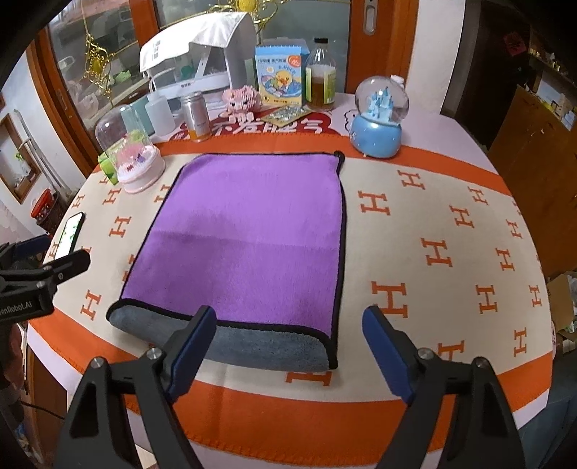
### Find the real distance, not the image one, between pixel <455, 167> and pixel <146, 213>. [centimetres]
about 63.2 cm

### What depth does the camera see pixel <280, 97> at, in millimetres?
about 483 mm

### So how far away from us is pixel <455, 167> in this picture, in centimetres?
about 36.5 cm

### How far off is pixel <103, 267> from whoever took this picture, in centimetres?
about 27.1 cm

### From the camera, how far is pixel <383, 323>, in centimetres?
about 9.2 cm

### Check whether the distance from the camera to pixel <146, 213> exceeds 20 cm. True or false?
true

